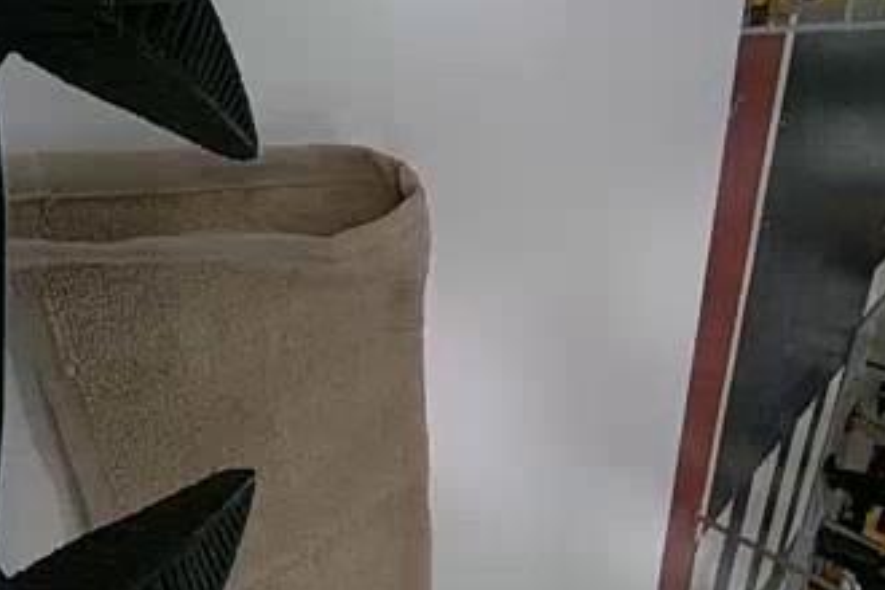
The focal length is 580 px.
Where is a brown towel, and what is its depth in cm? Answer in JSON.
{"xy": [215, 280], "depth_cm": 23.2}
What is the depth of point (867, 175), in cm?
436.7
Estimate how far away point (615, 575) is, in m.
0.66
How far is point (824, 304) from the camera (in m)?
4.49
